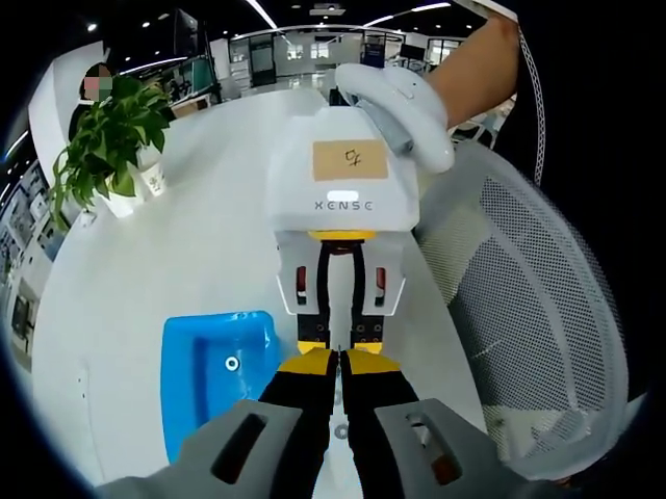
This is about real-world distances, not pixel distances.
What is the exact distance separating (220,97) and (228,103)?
0.23 meters

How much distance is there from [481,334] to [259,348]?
0.26 m

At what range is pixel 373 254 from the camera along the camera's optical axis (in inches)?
5.44

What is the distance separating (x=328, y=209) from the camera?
7.2 centimetres

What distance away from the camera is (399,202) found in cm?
7.3

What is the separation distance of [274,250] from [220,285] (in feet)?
0.29

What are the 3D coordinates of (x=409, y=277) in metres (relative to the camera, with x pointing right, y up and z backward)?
(0.091, -0.032, -0.266)

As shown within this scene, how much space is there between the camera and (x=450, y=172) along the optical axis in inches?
10.20

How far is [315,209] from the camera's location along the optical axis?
0.237ft

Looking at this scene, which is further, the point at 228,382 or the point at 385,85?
the point at 228,382

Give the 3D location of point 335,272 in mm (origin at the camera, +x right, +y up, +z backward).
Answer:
(-2, -27, -271)

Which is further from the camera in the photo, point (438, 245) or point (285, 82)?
point (285, 82)

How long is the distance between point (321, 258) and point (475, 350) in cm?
23.3

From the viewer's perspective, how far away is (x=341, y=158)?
71mm

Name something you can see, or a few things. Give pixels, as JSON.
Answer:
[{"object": "mesh chair", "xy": [541, 313]}]

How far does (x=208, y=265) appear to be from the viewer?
275 mm

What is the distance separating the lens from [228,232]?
1.035ft

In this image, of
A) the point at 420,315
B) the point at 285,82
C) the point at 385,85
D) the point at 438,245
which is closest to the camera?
the point at 385,85
